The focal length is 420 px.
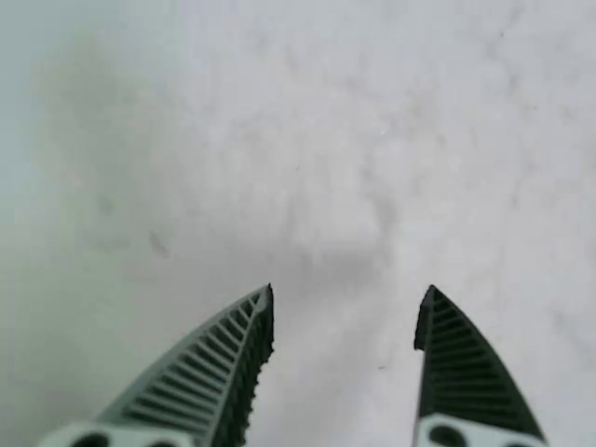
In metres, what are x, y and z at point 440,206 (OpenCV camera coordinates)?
(0.047, -0.004, 0.131)

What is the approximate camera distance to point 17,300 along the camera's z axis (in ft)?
0.521

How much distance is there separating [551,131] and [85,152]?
0.151m

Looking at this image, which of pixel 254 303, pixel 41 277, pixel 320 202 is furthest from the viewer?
pixel 41 277

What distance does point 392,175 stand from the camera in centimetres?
13.2

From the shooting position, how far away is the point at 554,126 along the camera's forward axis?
125 millimetres

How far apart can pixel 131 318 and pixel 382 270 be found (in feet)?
0.293

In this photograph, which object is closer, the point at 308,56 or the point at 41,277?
the point at 308,56

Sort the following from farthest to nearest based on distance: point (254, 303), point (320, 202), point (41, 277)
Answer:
point (41, 277) → point (320, 202) → point (254, 303)

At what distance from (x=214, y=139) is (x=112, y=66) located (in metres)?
0.044

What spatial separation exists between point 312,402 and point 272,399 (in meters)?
0.014

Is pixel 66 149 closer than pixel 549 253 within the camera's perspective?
No

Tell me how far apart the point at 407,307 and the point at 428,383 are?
3.7 cm

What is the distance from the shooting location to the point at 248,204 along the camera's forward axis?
5.51 inches

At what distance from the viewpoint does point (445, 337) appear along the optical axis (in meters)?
0.109

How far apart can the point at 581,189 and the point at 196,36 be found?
0.418ft

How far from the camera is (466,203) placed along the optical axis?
0.130m

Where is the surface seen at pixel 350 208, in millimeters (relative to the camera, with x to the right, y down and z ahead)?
(20, -3, 135)

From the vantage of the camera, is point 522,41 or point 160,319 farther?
point 160,319

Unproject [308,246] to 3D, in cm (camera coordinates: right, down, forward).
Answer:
(0.7, 0.9, 13.8)

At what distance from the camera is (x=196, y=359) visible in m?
0.091

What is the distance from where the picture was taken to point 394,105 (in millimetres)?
131

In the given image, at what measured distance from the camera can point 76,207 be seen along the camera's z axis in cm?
15.2
